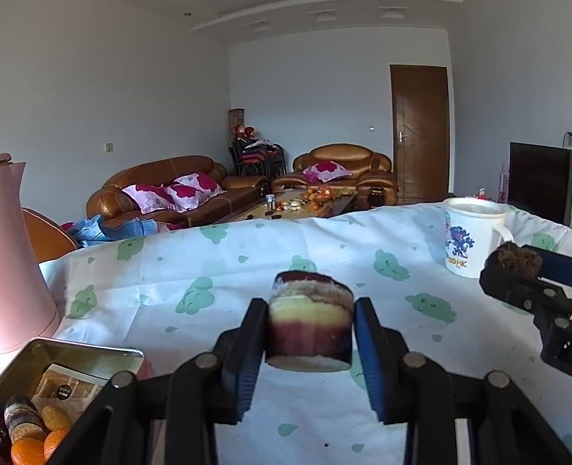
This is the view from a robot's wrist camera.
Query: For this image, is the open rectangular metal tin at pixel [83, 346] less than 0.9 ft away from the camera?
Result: yes
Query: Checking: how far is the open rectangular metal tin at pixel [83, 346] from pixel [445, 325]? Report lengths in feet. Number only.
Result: 1
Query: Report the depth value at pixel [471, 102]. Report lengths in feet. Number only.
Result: 9
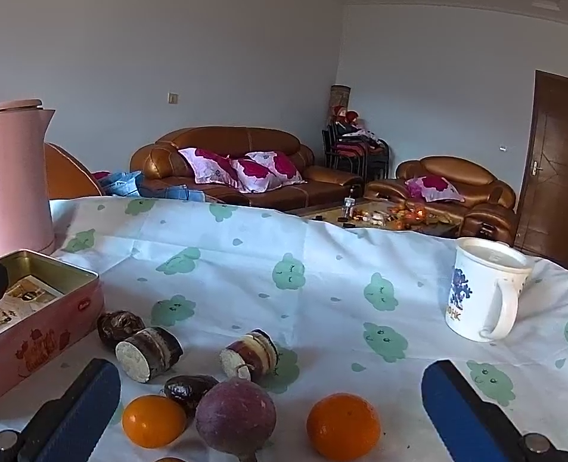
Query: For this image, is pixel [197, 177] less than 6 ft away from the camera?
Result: no
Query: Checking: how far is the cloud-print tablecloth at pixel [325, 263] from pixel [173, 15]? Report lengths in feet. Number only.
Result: 10
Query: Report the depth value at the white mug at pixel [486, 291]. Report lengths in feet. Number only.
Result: 1
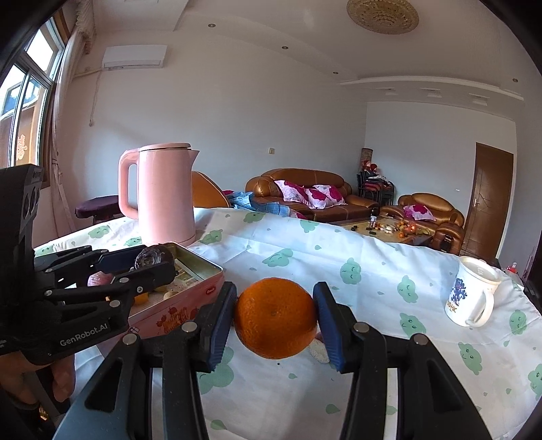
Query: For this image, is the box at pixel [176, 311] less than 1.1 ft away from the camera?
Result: yes
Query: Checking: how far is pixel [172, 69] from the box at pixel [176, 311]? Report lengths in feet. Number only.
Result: 9
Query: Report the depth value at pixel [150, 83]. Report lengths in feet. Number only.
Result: 5
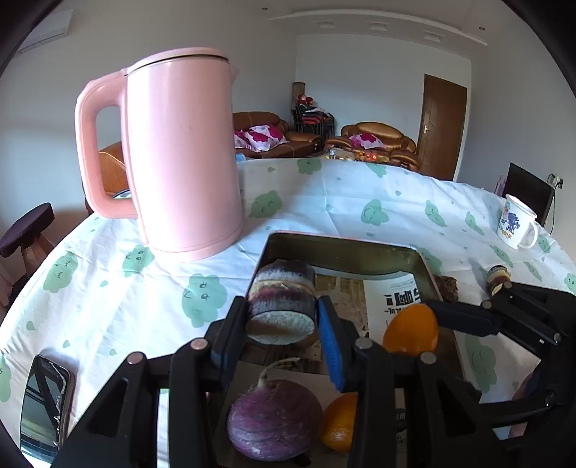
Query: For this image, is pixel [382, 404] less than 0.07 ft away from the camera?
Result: no
